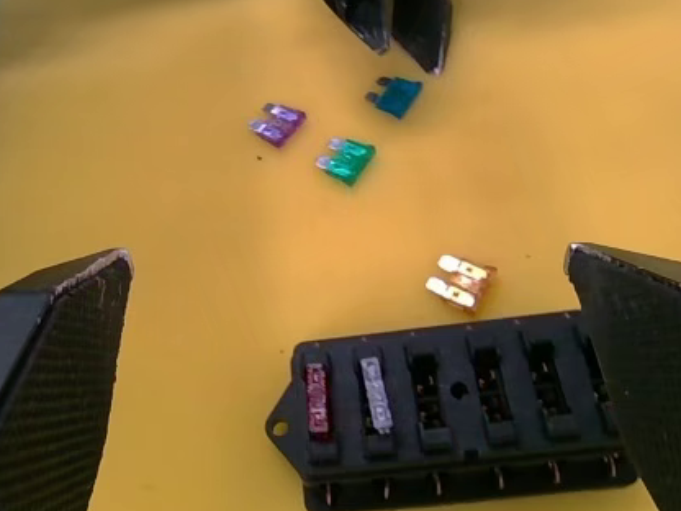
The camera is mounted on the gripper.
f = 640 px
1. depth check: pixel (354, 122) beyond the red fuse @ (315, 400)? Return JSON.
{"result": true}
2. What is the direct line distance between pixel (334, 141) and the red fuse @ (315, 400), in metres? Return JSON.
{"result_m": 0.111}
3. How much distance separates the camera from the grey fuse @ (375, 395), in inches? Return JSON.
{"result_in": 6.5}
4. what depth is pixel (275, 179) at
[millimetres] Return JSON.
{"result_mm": 238}
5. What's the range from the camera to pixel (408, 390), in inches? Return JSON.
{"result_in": 6.8}
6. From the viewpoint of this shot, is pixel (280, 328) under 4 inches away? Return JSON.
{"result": false}
